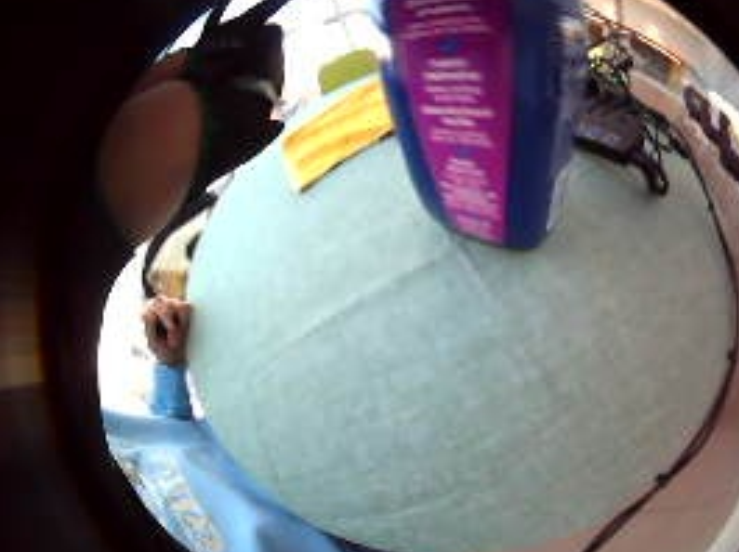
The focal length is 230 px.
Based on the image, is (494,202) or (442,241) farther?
(442,241)

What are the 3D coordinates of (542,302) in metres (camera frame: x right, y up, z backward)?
(0.095, -0.013, -0.101)

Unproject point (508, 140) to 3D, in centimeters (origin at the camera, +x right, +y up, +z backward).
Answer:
(4.7, 5.1, -6.3)

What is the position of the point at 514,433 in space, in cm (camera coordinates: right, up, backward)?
(6.8, -7.9, -7.8)

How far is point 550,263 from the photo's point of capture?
0.107 metres

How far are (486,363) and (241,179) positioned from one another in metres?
0.450

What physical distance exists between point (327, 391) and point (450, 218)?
0.425ft

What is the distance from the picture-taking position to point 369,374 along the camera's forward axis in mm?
127

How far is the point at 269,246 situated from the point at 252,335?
9.0 cm

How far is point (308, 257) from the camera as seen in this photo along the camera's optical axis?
0.190m

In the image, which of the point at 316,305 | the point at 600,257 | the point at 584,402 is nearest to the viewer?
the point at 584,402

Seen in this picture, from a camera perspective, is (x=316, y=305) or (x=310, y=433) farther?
(x=316, y=305)

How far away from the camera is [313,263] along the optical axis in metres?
0.184

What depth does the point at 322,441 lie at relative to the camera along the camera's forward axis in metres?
0.119

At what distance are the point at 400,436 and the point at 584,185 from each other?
0.714ft

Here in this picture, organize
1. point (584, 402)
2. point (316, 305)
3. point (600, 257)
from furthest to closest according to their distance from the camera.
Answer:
point (316, 305) → point (600, 257) → point (584, 402)

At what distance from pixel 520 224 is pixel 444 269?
54 millimetres

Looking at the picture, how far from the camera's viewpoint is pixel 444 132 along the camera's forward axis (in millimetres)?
78

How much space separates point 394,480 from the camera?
0.092 metres

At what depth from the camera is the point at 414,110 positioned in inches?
3.04

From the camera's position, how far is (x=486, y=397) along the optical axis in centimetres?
9.4

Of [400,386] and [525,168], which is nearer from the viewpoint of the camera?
[525,168]

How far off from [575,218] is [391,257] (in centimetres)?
13.4
